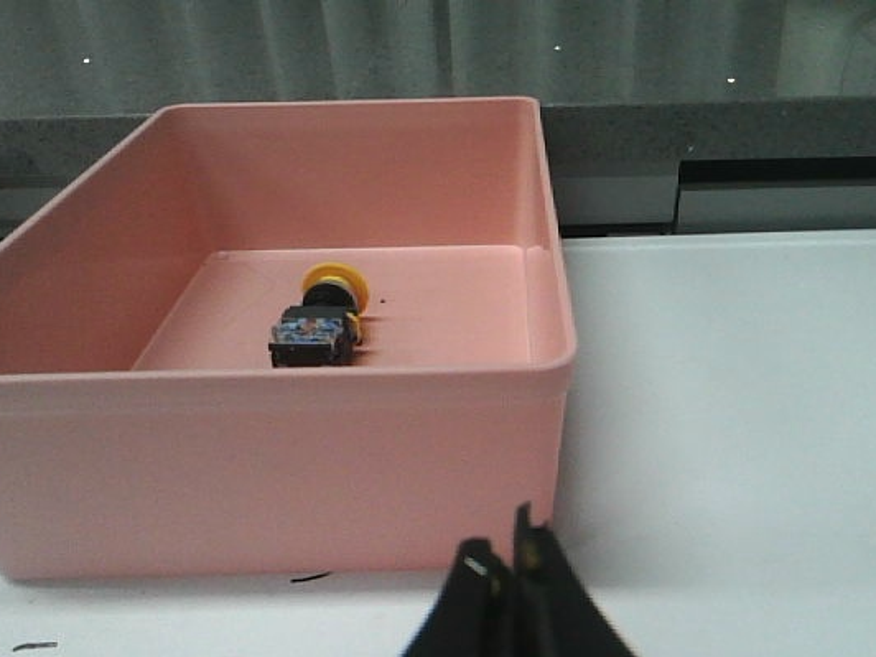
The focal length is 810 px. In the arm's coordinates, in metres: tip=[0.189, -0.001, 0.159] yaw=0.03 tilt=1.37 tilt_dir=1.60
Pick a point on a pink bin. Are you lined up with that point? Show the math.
Pink bin: pixel (147, 448)
Spot straight below the gripper: below the picture
Offset right in the picture: about -0.126 m
Offset up in the picture: about 0.141 m
Picture right, in the arm's axes = (cos(yaw), sin(yaw)) = (cos(0.03), sin(0.03)) = (1.000, 0.030)
Picture up, in the arm's axes = (-sin(yaw), cos(yaw)) = (-0.030, 1.000)
Move = offset right * picture right + offset up * picture up = -0.126 * (1.000, 0.030) + 0.141 * (-0.030, 1.000) = (-0.130, 0.137) m
New position = tip + move = (0.189, -0.001) + (-0.130, 0.137) = (0.059, 0.136) m
Distance to move = sqrt((-0.130)^2 + 0.137^2) = 0.189 m
Lined up (within 0.02 m)? 0.189 >= 0.02, so no
